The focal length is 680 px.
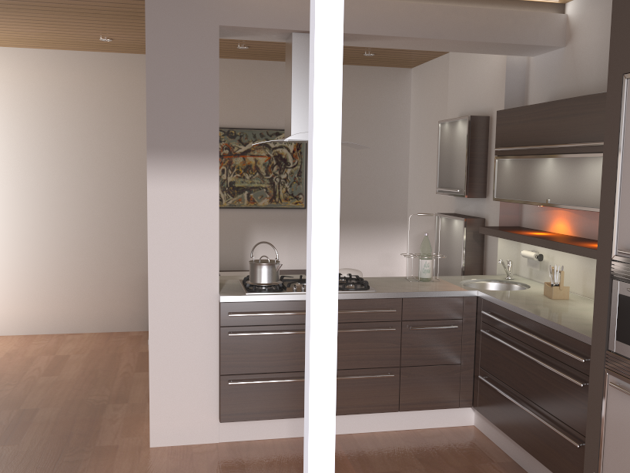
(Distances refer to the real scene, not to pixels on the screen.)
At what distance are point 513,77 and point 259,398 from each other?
2.78 meters

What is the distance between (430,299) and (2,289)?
172 inches

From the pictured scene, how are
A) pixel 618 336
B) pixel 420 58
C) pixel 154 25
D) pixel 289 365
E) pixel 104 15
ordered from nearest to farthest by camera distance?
pixel 618 336 → pixel 154 25 → pixel 289 365 → pixel 104 15 → pixel 420 58

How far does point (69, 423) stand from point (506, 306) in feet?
9.24

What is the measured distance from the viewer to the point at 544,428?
3454 mm

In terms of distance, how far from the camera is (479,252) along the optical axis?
16.7ft

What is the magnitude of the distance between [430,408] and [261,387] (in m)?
1.08

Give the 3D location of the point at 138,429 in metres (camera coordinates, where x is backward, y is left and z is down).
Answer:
(-4.29, 1.11, 1.21)

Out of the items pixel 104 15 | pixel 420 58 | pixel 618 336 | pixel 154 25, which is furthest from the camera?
pixel 420 58

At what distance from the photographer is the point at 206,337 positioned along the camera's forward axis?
13.2 ft

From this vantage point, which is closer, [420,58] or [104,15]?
[104,15]

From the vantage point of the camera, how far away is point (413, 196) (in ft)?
23.2

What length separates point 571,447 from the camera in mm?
3211

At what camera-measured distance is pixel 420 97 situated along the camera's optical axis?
6849 mm

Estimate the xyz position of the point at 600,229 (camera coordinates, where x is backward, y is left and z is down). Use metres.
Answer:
(-2.92, -1.23, -0.03)

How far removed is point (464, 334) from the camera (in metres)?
4.25

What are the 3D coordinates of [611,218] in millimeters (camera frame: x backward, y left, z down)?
(-2842, -1247, -76)

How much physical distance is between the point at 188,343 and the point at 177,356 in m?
0.10

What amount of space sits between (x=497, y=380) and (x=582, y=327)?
86 centimetres

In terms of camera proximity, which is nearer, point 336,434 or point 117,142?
point 336,434

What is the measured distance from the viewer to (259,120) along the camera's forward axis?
6861mm

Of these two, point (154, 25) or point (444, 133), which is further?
point (444, 133)

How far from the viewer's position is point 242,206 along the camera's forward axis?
690 cm
